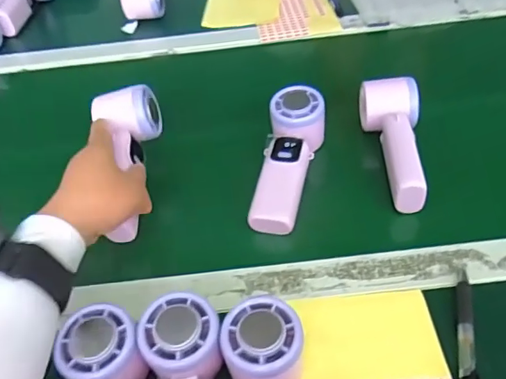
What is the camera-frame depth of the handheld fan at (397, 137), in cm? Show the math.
Opposite edges: (388, 78), (399, 212)
Real span parallel to the image plane ~ 13.5 cm
Span in pixels = sqrt((399 - 388)**2 + (212 - 78)**2) = 134 px
Focal length ~ 500 px
Distance from the camera = focal length * real span / span in pixels = 500 * 13.5 / 134 = 50.4 cm
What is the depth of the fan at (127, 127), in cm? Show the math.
Opposite edges: (115, 90), (134, 239)
Real span parallel to the image plane ~ 14.8 cm
Span in pixels = sqrt((134 - 115)**2 + (239 - 90)**2) = 150 px
Distance from the camera = focal length * real span / span in pixels = 500 * 14.8 / 150 = 49.3 cm
